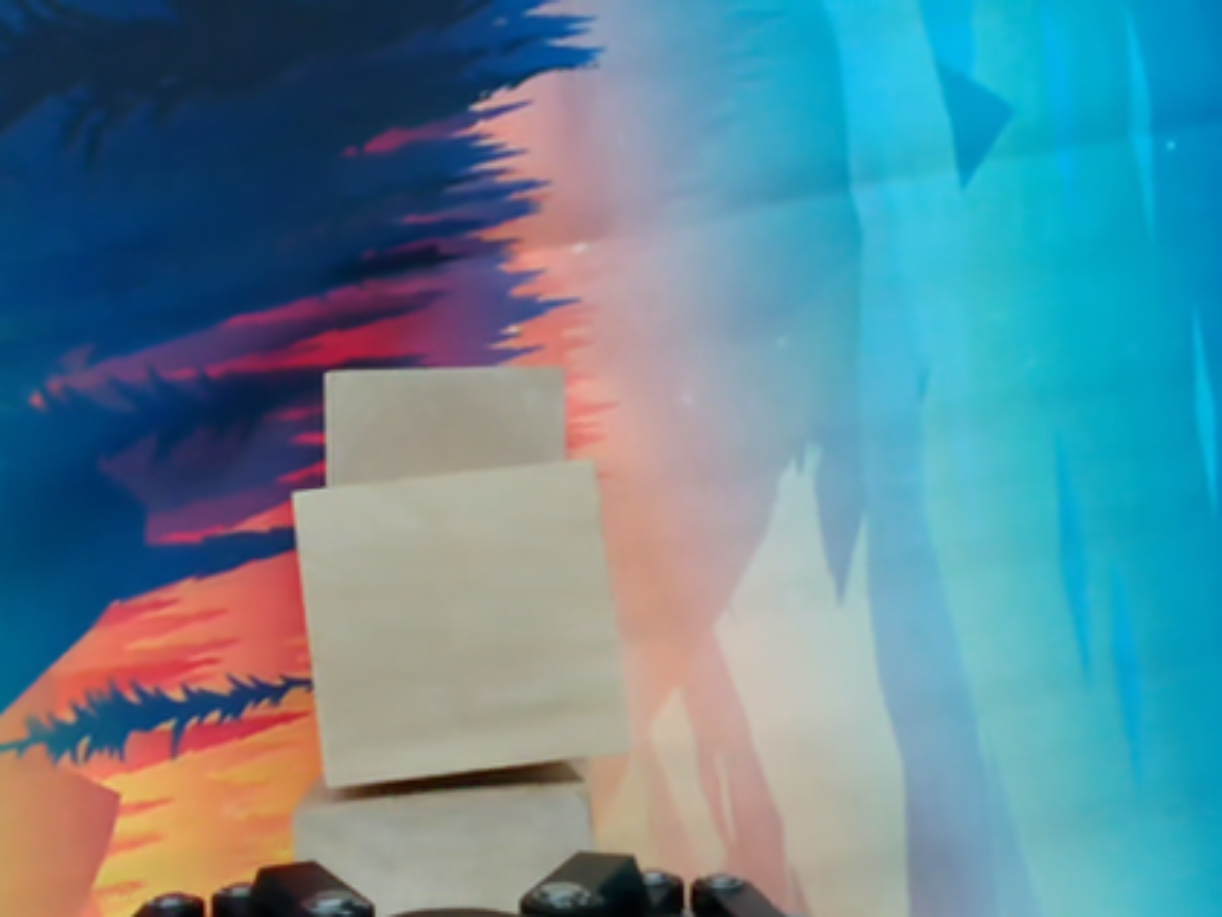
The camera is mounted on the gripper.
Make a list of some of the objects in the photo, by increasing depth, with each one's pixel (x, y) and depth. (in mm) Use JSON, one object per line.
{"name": "wooden block", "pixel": [466, 842], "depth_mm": 256}
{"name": "wooden block", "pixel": [466, 621], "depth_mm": 259}
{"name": "wooden block", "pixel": [379, 423], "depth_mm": 319}

